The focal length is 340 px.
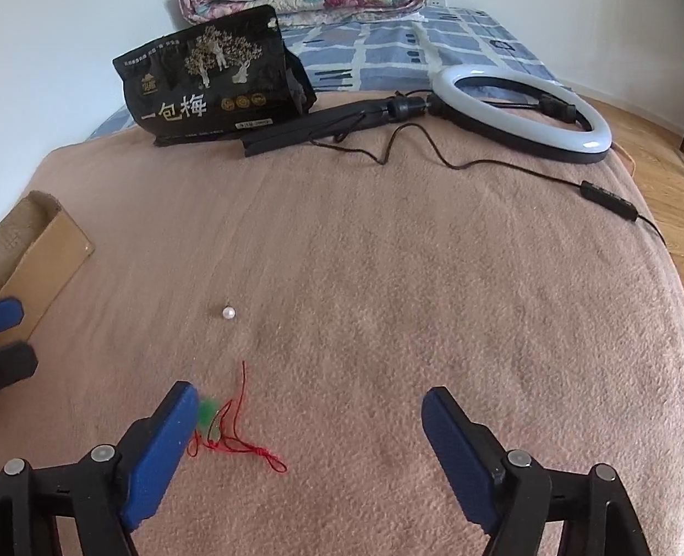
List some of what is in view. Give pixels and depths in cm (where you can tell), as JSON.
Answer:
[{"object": "cardboard box", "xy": [28, 252], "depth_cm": 21.2}, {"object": "red cord necklace", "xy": [242, 448]}, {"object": "green pendant", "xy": [209, 409], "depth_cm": 18.3}, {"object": "small white pearl", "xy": [228, 312], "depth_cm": 22.2}]

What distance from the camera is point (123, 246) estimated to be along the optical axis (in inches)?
11.25

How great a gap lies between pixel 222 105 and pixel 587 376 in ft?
1.38

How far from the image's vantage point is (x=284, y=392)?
188 millimetres

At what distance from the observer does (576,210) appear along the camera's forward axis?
0.832ft

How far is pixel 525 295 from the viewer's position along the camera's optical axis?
0.688 ft

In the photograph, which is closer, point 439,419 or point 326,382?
point 439,419

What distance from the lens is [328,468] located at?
16.0cm

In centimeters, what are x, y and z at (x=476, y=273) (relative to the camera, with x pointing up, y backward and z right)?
(0.4, -22.5, 9.5)

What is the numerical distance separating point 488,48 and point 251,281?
77.4cm

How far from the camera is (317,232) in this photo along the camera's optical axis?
0.26 metres

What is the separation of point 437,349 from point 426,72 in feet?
1.61

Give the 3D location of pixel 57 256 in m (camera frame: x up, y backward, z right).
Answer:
(0.026, -0.246, -0.278)

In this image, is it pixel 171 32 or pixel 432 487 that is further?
pixel 171 32

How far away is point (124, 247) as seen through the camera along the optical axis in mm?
283

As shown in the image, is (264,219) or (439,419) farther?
(264,219)

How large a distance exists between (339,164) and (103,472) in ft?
1.00

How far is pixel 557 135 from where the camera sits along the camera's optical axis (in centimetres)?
28.1
